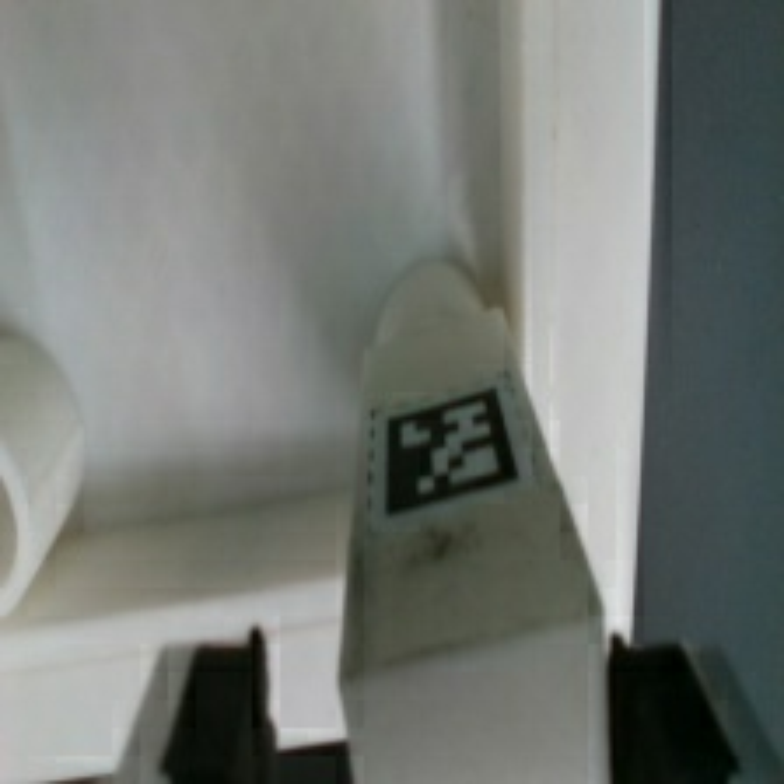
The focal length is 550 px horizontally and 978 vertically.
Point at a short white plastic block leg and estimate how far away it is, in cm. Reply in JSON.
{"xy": [474, 642], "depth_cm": 6.6}
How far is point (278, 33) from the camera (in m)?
0.135
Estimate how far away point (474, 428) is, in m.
0.094
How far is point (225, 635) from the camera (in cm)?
14.1
